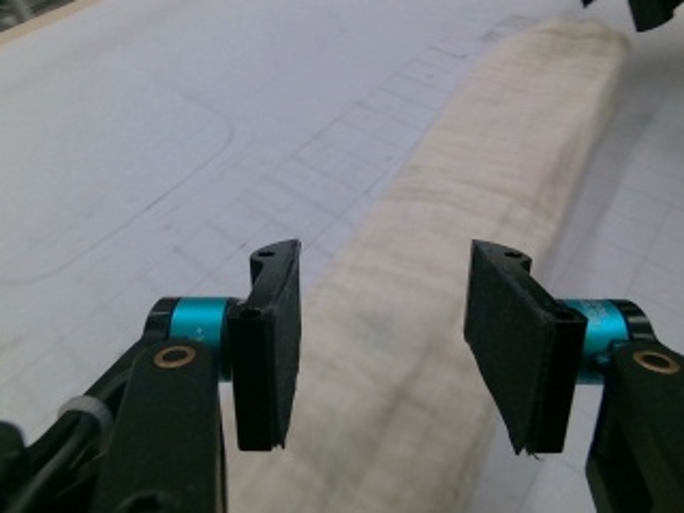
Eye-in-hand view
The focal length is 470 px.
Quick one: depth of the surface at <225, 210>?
Approximately 22.4 centimeters

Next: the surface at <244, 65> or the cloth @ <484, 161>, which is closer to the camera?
The cloth @ <484, 161>

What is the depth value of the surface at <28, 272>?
Approximately 20.5 centimeters

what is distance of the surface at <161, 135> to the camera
Approximately 26.3 centimeters

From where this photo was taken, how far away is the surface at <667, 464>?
Approximately 5.1 centimeters

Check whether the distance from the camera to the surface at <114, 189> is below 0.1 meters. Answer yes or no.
No

